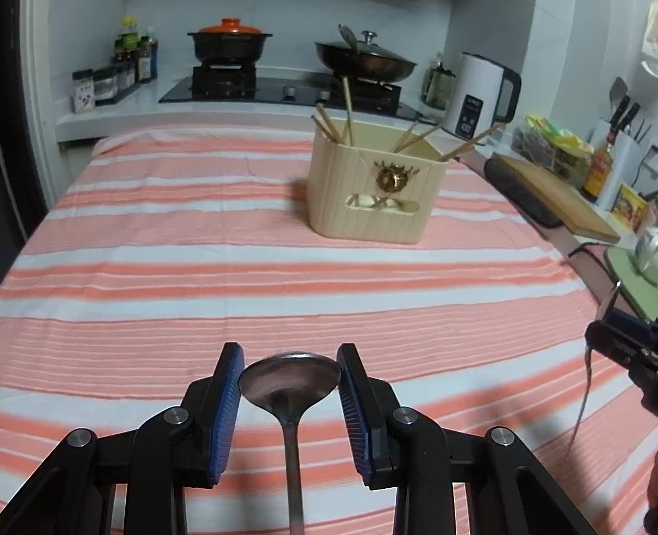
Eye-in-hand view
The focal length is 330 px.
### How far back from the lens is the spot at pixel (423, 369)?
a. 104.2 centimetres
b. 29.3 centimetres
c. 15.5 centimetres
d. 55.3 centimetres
b.

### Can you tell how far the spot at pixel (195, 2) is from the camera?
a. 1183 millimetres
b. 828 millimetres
b.

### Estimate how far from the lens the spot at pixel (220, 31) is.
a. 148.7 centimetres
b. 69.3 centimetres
b.

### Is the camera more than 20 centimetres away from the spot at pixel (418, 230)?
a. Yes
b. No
a.

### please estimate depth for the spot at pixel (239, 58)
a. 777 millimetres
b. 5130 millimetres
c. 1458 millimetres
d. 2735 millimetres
a.

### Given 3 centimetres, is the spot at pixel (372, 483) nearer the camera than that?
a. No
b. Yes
a.

